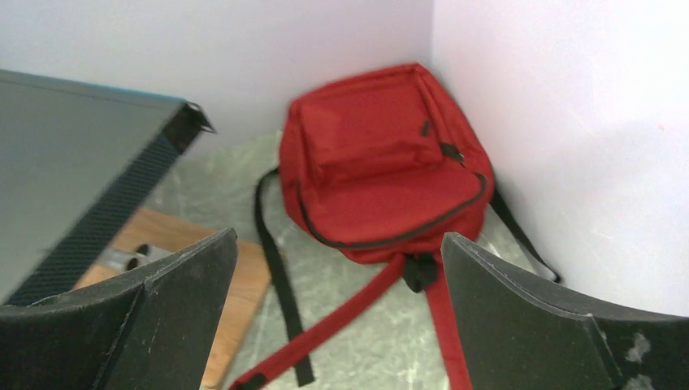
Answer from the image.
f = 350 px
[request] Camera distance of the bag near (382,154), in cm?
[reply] 60.4 cm.
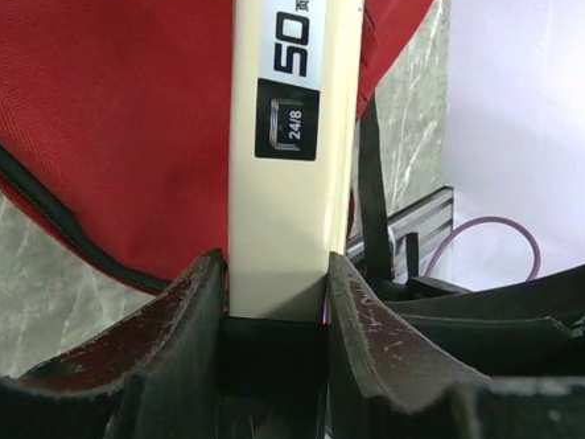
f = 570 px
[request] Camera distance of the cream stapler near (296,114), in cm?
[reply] 12.3 cm.
